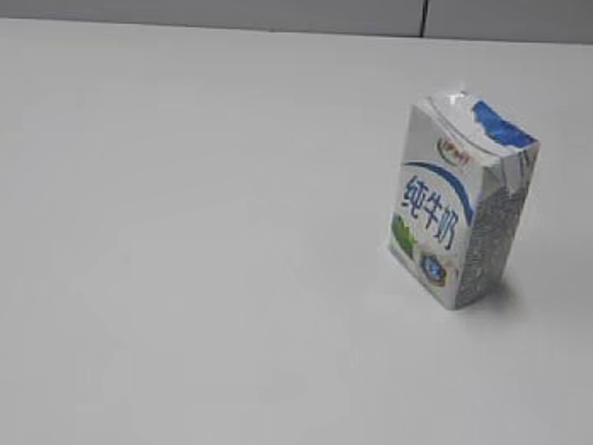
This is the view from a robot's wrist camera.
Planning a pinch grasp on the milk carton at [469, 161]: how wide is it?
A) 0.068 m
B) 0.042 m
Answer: A
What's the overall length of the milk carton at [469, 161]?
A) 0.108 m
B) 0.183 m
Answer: A
